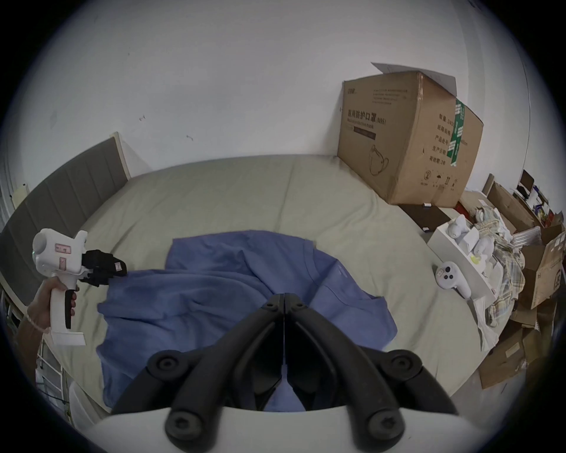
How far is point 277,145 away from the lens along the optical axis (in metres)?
0.927

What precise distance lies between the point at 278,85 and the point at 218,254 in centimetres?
91.5

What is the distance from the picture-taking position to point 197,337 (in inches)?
8.09

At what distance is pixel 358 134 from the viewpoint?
69.1 cm

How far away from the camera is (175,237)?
0.386 m

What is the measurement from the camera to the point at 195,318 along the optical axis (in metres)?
0.230

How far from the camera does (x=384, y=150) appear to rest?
0.521 metres

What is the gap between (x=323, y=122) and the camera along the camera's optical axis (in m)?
0.860

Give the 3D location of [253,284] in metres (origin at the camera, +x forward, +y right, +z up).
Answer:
(0.275, -0.050, -0.099)

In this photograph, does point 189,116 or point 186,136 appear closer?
point 189,116

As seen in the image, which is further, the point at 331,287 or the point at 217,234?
the point at 217,234

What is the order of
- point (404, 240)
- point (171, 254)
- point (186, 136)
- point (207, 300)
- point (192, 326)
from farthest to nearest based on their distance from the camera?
point (186, 136), point (404, 240), point (171, 254), point (207, 300), point (192, 326)

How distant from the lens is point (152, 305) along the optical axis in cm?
22.5

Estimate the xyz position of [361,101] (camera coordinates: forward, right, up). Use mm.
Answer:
(595, 374, 600)

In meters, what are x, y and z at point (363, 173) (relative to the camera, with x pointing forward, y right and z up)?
(0.703, 0.376, 0.251)

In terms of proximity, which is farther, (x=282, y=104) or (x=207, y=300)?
(x=282, y=104)

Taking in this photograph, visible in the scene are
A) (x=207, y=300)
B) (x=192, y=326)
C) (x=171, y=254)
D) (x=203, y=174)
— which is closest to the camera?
(x=192, y=326)

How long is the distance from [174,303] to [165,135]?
1.037 m

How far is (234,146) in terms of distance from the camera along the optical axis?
900 millimetres

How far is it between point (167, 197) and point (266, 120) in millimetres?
668

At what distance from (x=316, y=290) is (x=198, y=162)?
37.97 inches

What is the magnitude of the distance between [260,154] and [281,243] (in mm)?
773

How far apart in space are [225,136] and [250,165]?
0.286 metres
